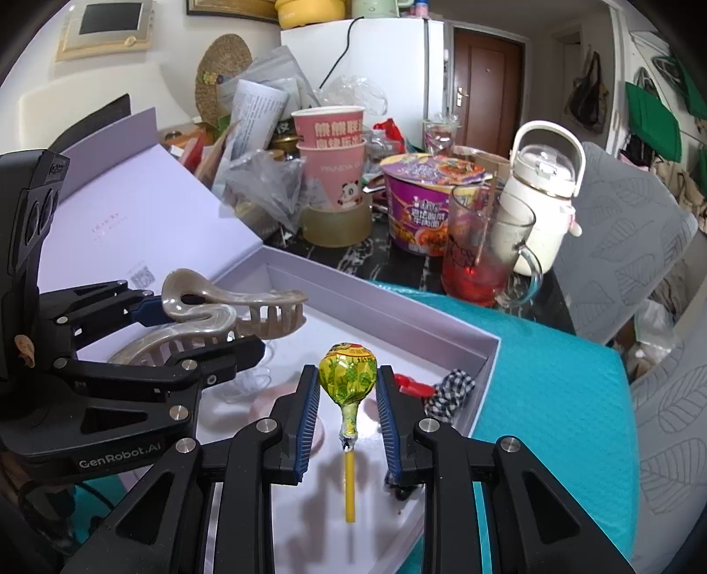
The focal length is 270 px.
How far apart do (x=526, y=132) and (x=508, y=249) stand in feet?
0.581

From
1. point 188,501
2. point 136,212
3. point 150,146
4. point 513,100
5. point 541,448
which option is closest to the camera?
point 188,501

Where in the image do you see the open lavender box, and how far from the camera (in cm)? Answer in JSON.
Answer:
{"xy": [482, 353], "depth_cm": 17.5}

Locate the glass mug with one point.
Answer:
(486, 247)

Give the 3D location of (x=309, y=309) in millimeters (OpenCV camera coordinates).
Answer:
(-36, 8, 259)

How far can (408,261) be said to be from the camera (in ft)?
1.091

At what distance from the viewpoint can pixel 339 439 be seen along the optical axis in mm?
172

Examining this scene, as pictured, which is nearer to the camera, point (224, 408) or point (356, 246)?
point (224, 408)

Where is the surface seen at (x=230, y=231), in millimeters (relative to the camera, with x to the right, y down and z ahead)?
(-111, -66, 237)

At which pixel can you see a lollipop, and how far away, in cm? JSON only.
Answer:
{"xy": [348, 373], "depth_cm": 10.7}

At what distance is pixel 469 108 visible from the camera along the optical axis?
8.385 feet

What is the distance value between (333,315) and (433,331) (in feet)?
0.310

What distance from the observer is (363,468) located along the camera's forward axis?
0.156m

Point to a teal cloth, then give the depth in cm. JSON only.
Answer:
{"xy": [553, 389], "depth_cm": 17.7}

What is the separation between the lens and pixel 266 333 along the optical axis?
0.528 ft

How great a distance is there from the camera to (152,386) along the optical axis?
0.081m

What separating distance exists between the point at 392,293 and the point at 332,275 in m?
0.052

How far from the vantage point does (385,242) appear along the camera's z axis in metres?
0.365

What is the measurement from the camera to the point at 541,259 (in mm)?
274

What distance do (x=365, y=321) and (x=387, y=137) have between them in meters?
0.501

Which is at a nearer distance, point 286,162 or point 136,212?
point 136,212
